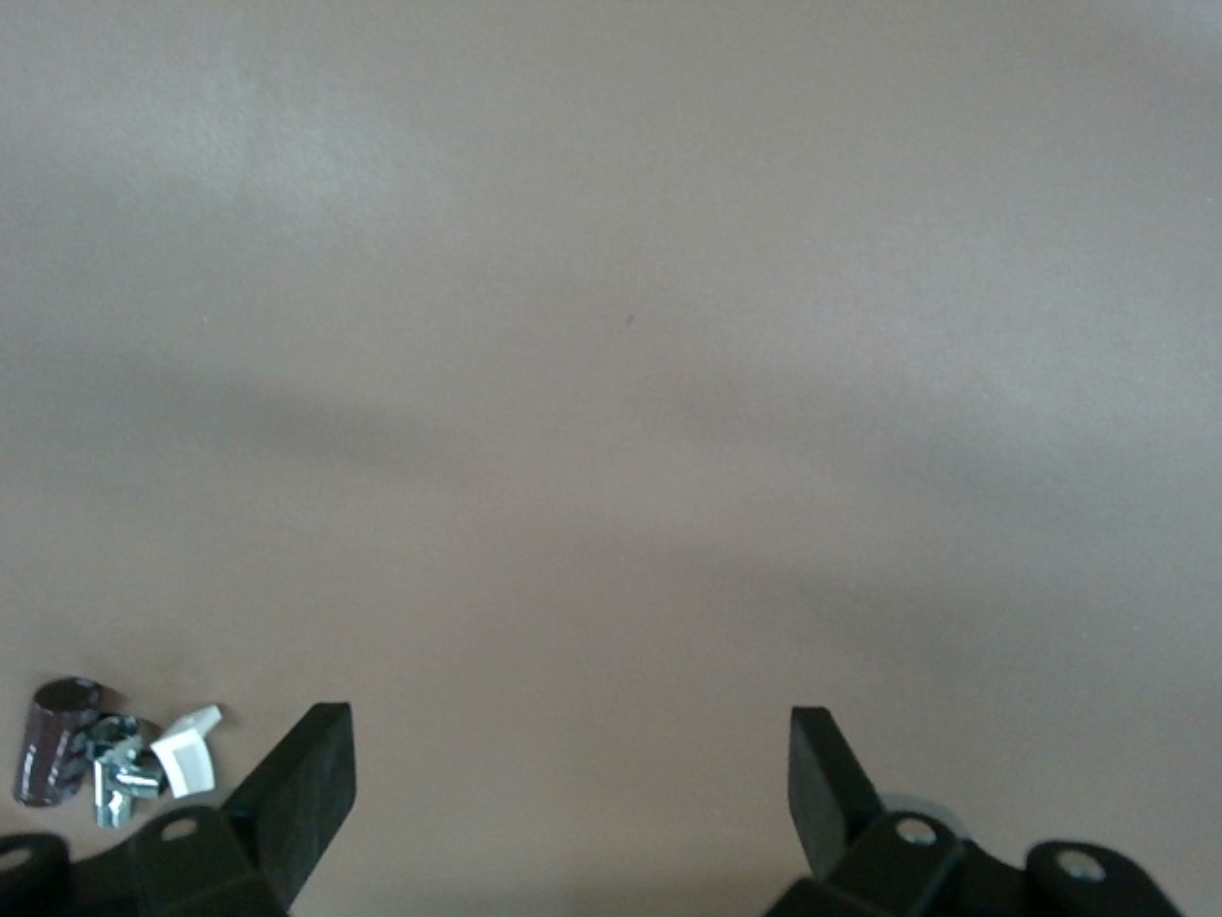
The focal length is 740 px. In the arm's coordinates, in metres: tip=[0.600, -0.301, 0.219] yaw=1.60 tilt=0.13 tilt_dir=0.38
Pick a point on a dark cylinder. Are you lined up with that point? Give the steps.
Dark cylinder: pixel (52, 765)
Where the gripper would land: (577, 499)
Offset right in the picture: about -0.278 m
Offset up in the picture: about -0.129 m
Picture right, in the arm's axes = (cos(yaw), sin(yaw)) = (cos(1.60), sin(1.60)) = (-0.029, 1.000)
Picture up, in the arm's axes = (-sin(yaw), cos(yaw)) = (-1.000, -0.029)
Move = offset right * picture right + offset up * picture up = -0.278 * (-0.029, 1.000) + (-0.129) * (-1.000, -0.029) = (0.137, -0.274) m
New position = tip + move = (0.600, -0.301) + (0.137, -0.274) = (0.737, -0.575) m
Distance to move = sqrt(0.137^2 + (-0.274)^2) = 0.306 m
Lined up (within 0.02 m)? 0.306 >= 0.02, so no
